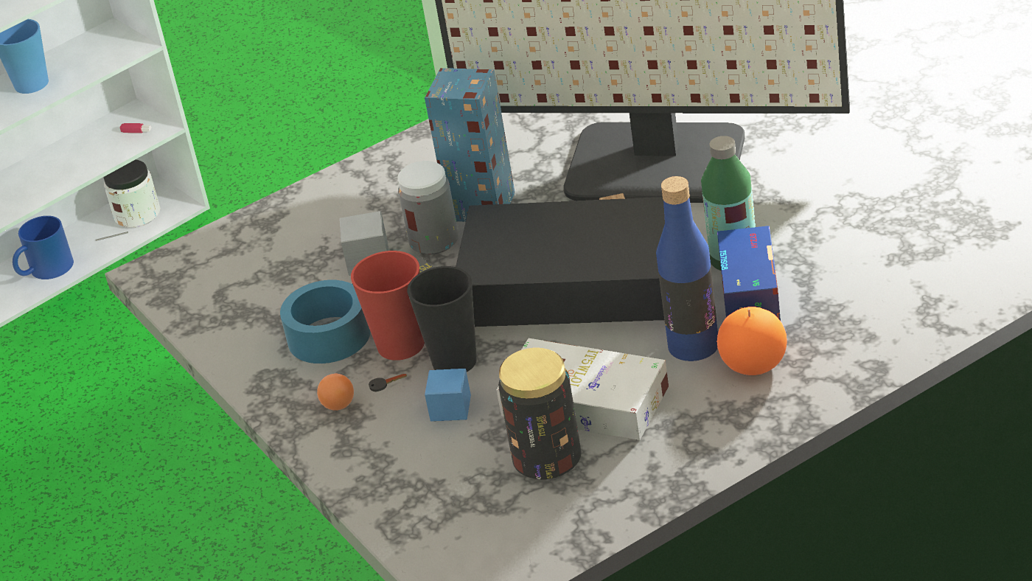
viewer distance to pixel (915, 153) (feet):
9.5
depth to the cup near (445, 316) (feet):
8.6
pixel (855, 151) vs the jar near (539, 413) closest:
jar near (539, 413)
